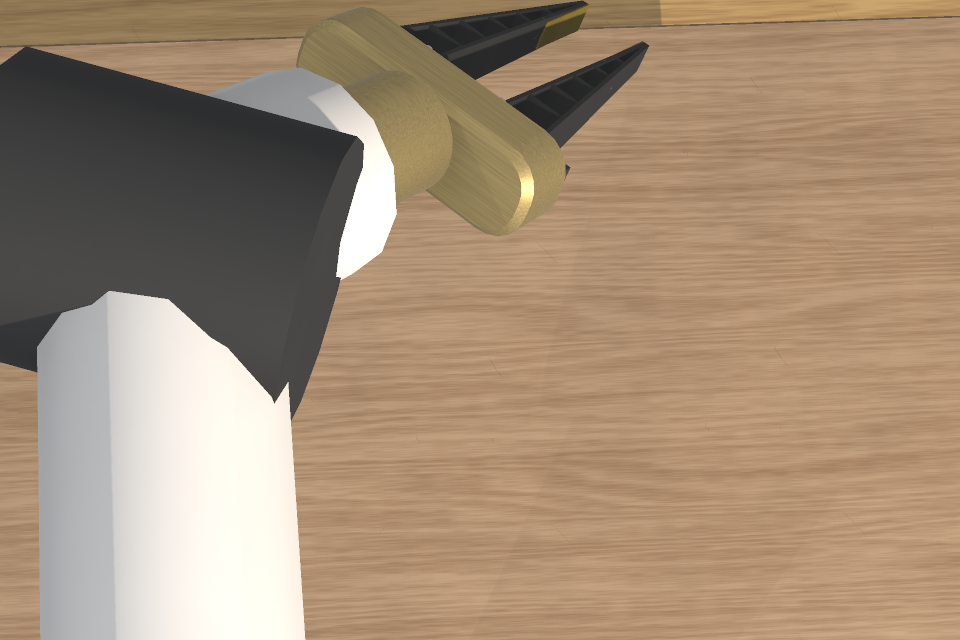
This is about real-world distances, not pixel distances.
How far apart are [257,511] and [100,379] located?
2.11 inches

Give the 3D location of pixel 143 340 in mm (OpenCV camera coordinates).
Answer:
(-88, 5, 448)

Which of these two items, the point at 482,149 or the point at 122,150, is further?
the point at 482,149

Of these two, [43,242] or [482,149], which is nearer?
[43,242]

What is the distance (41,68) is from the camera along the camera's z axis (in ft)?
1.553

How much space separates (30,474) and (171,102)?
54.2 cm

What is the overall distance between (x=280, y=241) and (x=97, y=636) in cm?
11.1

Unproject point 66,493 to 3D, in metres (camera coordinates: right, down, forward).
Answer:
(-0.107, 0.045, 0.440)

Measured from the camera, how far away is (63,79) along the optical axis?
1.542 ft

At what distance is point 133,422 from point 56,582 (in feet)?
0.148

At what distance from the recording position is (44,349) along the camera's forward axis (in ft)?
1.520

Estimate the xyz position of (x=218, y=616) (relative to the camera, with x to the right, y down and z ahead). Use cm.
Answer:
(-6.5, 7.4, 42.6)

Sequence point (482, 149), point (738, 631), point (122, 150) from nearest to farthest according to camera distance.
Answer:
point (122, 150)
point (482, 149)
point (738, 631)

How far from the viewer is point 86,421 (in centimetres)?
44.4

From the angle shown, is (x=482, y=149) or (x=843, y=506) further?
(x=843, y=506)

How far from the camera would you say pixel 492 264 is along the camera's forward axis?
1.003 metres

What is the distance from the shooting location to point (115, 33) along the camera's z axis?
2.027 meters

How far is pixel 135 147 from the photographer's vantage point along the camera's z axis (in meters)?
0.457

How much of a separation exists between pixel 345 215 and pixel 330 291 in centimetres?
2.7

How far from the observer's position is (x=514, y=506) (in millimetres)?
972

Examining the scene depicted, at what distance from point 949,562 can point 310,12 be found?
1.272 m

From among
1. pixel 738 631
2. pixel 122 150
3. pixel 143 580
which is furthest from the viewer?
pixel 738 631

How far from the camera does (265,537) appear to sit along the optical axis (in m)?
0.444
